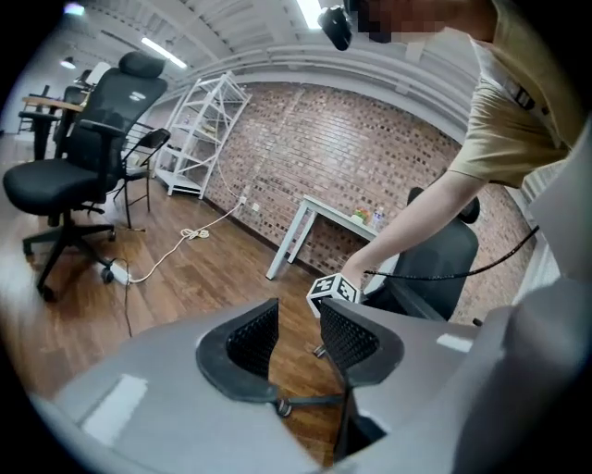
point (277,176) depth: 1.64m
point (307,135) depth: 1.50m
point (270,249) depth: 1.69m
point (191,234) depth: 1.06m
